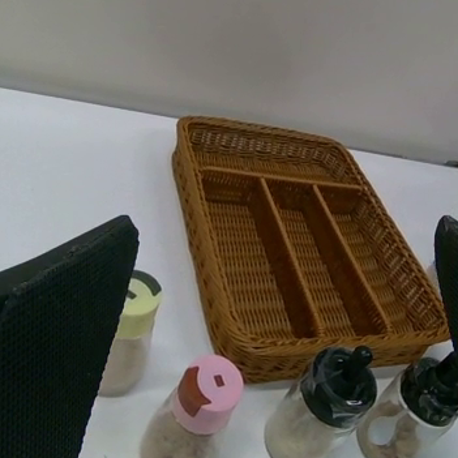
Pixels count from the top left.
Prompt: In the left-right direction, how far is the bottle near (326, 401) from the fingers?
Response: 2.5cm to the right

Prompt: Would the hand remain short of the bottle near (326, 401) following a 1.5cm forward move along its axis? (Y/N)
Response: Y

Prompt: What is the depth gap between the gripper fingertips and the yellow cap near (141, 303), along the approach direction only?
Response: 9.0cm

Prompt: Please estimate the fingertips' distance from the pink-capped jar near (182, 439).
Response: 31.2cm

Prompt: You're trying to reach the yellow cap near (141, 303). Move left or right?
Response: left

